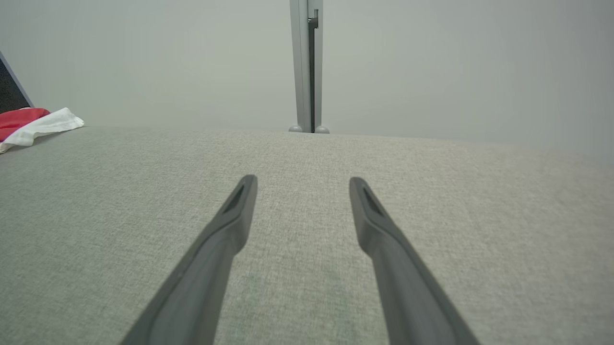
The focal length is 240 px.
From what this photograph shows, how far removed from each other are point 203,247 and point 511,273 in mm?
176

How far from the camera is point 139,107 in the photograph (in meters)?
0.685

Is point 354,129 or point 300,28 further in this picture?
point 354,129

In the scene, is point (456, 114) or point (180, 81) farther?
point (180, 81)

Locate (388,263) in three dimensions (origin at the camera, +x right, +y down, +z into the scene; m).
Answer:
(0.024, 0.027, 0.067)

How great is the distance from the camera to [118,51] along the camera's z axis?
1.949 ft

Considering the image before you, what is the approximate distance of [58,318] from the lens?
0.122m

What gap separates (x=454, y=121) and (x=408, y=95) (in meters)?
0.126

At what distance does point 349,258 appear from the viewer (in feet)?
0.490

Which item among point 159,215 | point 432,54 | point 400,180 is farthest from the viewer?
point 432,54

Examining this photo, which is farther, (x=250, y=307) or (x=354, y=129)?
(x=354, y=129)

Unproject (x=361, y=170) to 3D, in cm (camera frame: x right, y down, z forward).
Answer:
(5.5, 0.0, 23.4)

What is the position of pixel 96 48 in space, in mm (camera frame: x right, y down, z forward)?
(-565, -331, 600)

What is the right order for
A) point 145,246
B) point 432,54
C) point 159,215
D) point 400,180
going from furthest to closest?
point 432,54 → point 400,180 → point 159,215 → point 145,246

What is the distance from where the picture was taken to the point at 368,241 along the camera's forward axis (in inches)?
3.18

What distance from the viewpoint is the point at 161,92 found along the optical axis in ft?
2.094

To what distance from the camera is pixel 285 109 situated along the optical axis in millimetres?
595

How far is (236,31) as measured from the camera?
0.512 metres

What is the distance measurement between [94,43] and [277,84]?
0.516m

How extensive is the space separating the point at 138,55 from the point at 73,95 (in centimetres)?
33.6

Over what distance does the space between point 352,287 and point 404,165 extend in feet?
0.493

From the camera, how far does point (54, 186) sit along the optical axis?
0.731 ft

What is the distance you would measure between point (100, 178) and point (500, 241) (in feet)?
1.173
